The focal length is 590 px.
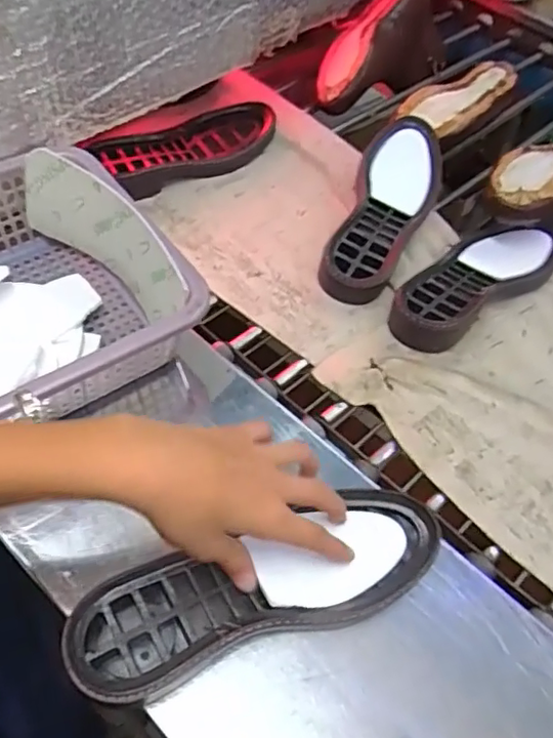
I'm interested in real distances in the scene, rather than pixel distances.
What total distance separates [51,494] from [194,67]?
48.6 cm

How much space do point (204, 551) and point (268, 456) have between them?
0.07 meters

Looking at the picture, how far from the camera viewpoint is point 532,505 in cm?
49.3

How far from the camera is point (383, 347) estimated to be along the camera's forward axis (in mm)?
577

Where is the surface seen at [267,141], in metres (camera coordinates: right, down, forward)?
(-0.011, -0.274, 0.732)

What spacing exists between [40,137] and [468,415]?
46.2 centimetres

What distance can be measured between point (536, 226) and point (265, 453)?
0.46 metres

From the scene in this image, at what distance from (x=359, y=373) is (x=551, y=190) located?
28.6 cm

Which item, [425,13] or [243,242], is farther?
[425,13]

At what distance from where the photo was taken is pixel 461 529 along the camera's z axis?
479mm

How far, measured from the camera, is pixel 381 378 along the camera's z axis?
55.9cm

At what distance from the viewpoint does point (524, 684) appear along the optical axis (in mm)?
389

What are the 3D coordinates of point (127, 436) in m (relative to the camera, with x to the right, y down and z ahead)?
(-0.078, 0.035, 0.305)

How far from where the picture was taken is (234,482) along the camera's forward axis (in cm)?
34.1

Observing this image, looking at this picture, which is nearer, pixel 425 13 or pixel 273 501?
pixel 273 501

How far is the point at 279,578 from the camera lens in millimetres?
391

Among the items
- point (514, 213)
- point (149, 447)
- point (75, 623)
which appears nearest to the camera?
point (149, 447)

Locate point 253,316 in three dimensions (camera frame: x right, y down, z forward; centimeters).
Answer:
(-2.3, -5.2, 58.7)

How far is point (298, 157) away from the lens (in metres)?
0.72

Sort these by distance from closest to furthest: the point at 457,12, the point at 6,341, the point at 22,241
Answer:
the point at 6,341 → the point at 22,241 → the point at 457,12

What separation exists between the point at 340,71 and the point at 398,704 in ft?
2.35

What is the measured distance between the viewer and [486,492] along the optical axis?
49.6 cm
